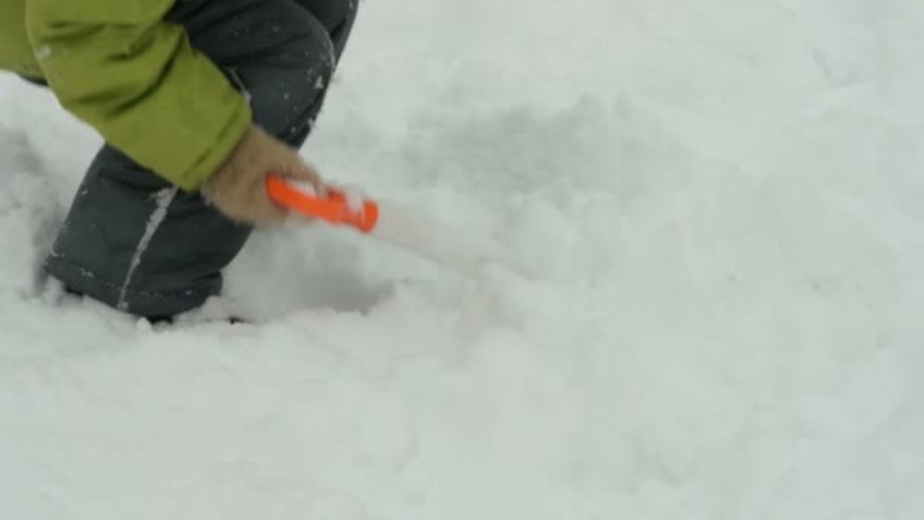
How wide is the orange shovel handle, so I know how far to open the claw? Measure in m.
0.03
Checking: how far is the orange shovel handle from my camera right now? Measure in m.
1.37
